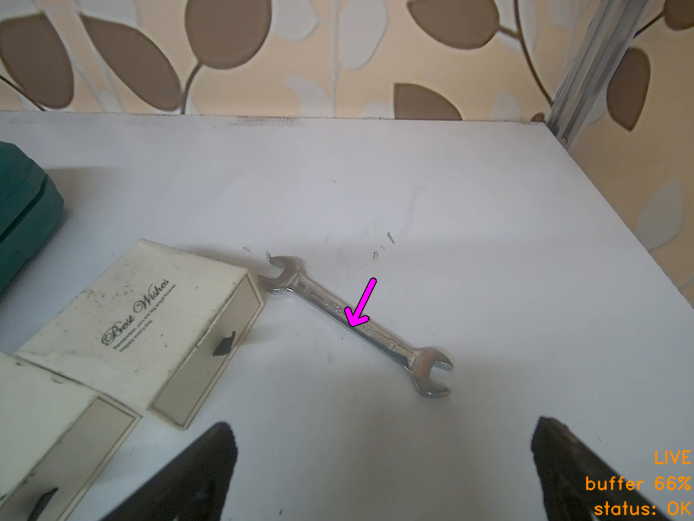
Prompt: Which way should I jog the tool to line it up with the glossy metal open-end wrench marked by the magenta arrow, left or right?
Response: left

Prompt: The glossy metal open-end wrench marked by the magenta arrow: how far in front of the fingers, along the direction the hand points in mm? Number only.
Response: 100

